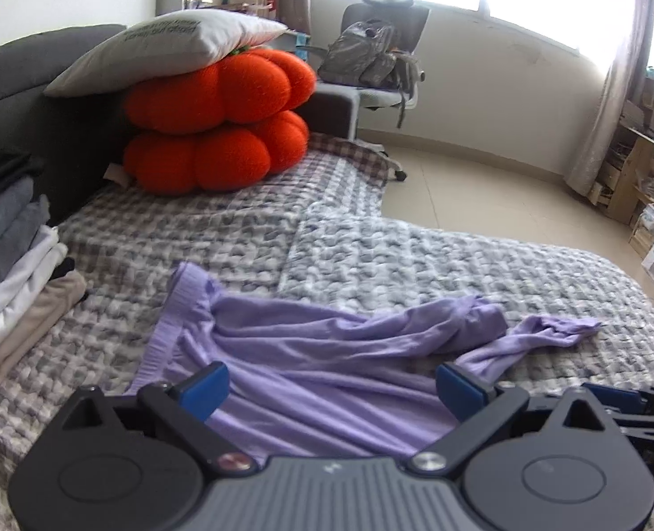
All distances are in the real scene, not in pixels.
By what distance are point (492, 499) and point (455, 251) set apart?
40.1 cm

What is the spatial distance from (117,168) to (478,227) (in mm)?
1335

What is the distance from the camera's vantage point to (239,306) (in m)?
0.295

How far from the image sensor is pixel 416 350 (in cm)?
24.5

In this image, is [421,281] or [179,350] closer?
[179,350]

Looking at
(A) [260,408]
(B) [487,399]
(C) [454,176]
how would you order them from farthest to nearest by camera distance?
(C) [454,176] → (A) [260,408] → (B) [487,399]

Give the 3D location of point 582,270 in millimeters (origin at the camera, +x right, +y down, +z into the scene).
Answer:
(395, 0, 404)

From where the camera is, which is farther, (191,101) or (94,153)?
(94,153)

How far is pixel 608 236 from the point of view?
1482 mm

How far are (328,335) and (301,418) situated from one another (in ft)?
0.244

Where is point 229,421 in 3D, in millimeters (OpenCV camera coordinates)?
(-70, 110, 213)

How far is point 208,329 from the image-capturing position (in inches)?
11.03

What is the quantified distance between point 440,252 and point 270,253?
0.211 metres

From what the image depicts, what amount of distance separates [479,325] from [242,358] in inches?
7.89

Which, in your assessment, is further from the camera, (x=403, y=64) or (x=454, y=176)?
(x=454, y=176)

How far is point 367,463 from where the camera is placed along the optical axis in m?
0.055

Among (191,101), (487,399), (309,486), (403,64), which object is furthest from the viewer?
(403,64)

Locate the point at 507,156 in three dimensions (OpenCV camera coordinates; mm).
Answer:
(1284, -804, 2050)

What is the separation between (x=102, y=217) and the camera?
1.509 feet

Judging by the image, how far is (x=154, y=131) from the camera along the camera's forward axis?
52.0 cm

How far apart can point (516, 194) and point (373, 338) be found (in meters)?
1.919

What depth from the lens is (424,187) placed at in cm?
161.9

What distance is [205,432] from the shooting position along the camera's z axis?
0.066 metres
